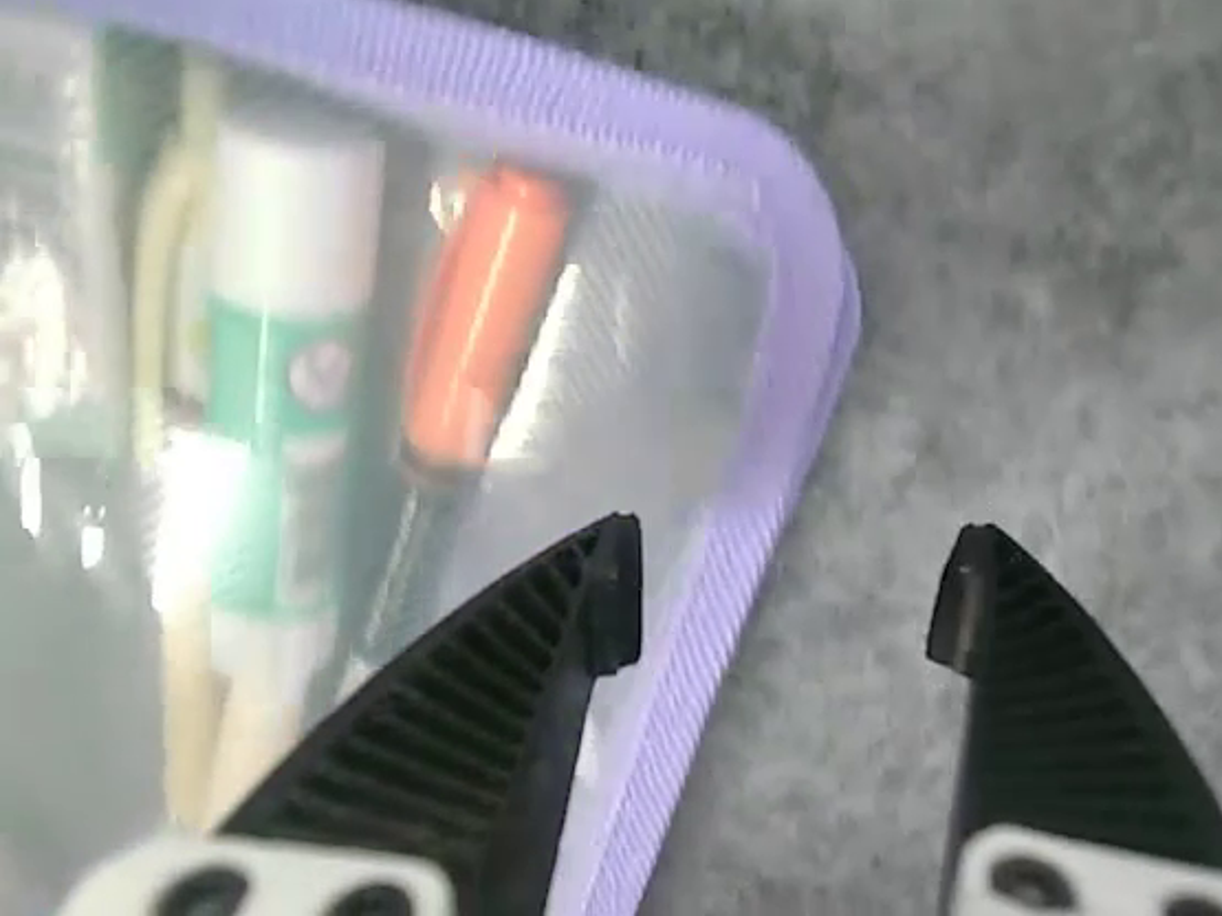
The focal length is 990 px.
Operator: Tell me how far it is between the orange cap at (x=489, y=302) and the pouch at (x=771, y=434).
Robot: 4.8 centimeters
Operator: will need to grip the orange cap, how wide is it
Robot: 1.7 centimeters
